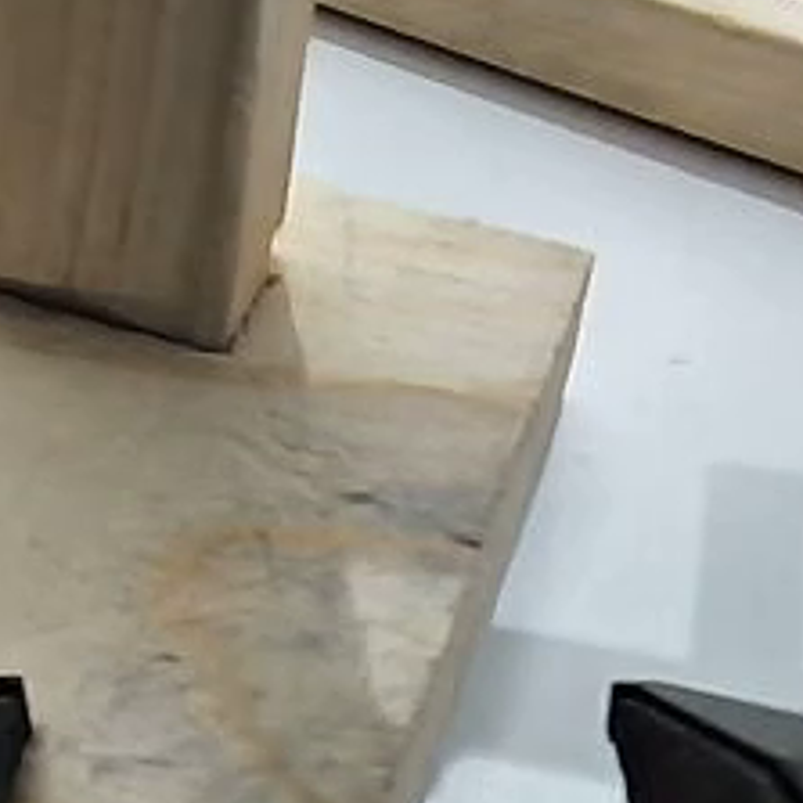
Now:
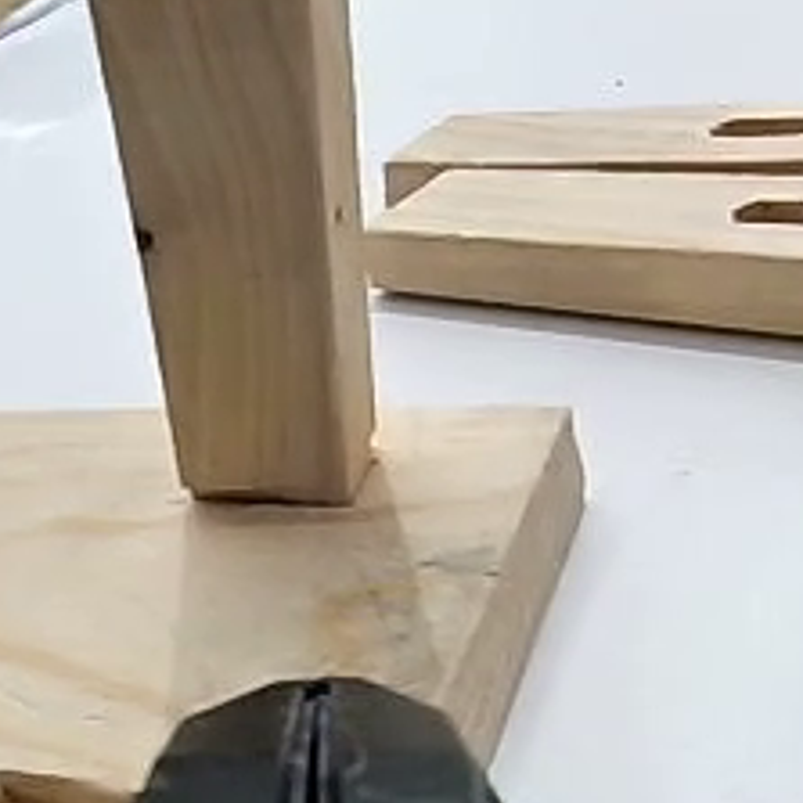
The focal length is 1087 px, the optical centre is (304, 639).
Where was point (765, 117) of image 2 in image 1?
out of view
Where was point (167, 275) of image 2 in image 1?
out of view
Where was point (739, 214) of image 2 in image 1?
out of view
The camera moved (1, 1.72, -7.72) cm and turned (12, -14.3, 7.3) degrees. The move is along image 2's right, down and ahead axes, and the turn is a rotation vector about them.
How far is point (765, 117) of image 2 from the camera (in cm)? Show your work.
Same point in image 1: out of view, so can't triangulate
Depth ≈ 27.2 cm
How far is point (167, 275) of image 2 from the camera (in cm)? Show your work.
Same point in image 1: out of view, so can't triangulate
Depth ≈ 18.1 cm
